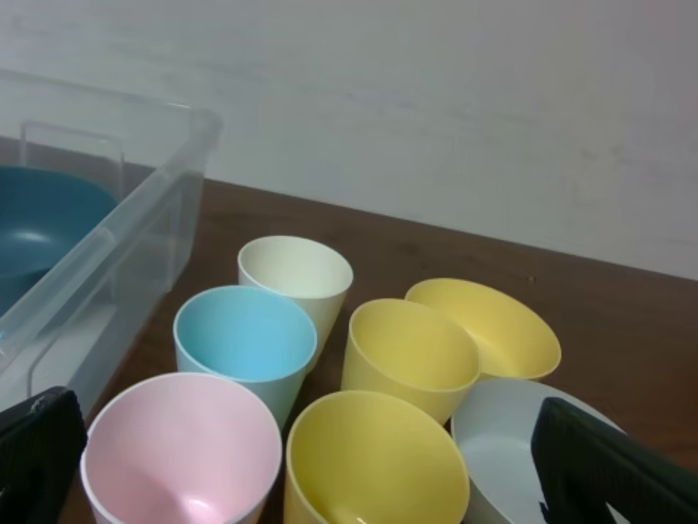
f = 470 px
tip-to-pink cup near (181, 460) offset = 61 mm to the left; 120 mm down; 102 mm forward
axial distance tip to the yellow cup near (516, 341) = 257 mm
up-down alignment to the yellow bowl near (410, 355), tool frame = 116 mm down
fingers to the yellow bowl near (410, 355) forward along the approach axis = 186 mm
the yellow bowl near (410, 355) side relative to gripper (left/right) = right
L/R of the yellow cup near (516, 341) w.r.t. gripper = right
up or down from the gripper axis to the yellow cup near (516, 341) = down
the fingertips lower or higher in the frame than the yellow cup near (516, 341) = lower
